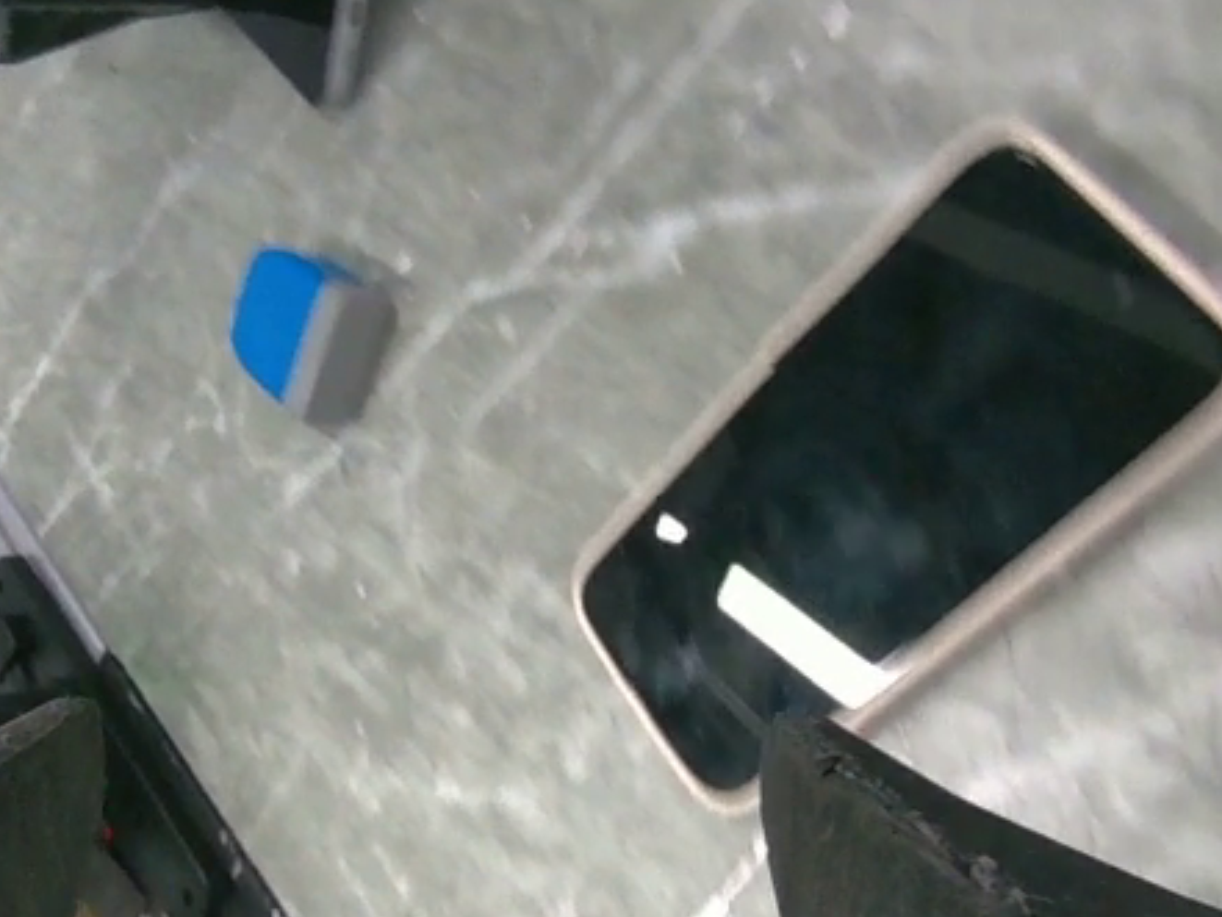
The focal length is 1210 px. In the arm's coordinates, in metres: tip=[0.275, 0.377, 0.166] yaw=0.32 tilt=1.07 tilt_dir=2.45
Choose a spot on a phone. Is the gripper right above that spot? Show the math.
Phone: pixel (1007, 369)
Going straight down, the gripper lands at: (928, 654)
Offset right in the image ≈ 0.016 m
Offset up in the image ≈ 0.057 m
Image right, in the arm's axes = (cos(yaw), sin(yaw)) = (cos(0.32), sin(0.32)) = (0.949, 0.315)
Image up, in the arm's axes = (-sin(yaw), cos(yaw)) = (-0.315, 0.949)
Move = offset right * image right + offset up * image up = 0.016 * (0.949, 0.315) + 0.057 * (-0.315, 0.949) = (-0.003, 0.059) m
Goal = tip + move = (0.275, 0.377) + (-0.003, 0.059) = (0.272, 0.436) m
Length of the move = sqrt((-0.003)^2 + 0.059^2) = 0.059 m
Lined up (within 0.02 m)? 0.059 >= 0.02, so no
